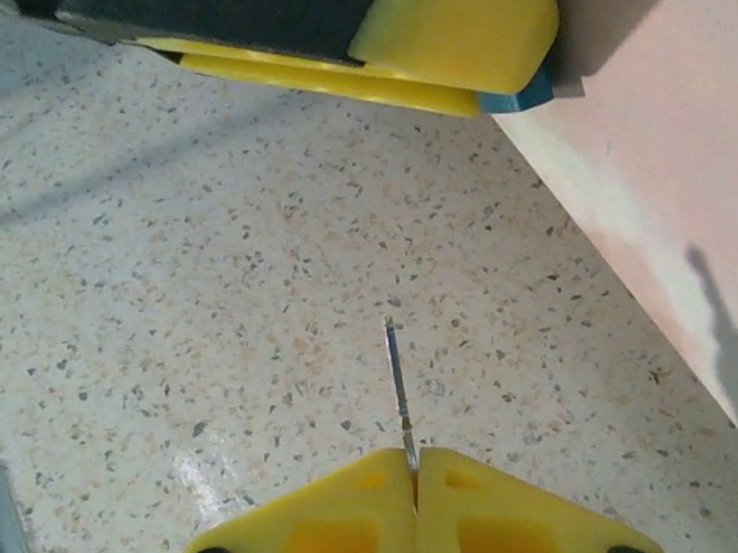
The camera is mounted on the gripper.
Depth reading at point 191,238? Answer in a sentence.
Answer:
The picture puts point 191,238 at a depth of 226 mm.
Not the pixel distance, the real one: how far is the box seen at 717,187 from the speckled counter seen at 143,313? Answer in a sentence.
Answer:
The distance separating the box seen at 717,187 and the speckled counter seen at 143,313 is roughly 187 mm.
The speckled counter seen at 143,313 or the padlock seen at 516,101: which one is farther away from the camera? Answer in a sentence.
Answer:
Between the speckled counter seen at 143,313 and the padlock seen at 516,101, the one lying at greater depth is the speckled counter.
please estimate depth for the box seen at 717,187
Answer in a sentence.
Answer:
In camera coordinates, the box seen at 717,187 has a depth of 90 mm.
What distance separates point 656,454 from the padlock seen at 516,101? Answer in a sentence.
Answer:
Point 656,454 and the padlock seen at 516,101 are 100 mm apart.
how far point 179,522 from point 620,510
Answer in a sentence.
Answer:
The real-world distance between point 179,522 and point 620,510 is approximately 124 mm.
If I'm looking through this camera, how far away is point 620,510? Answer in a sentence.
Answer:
In camera coordinates, point 620,510 has a depth of 149 mm.
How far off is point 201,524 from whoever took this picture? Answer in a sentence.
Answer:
Measured from the camera, point 201,524 is 182 mm away.
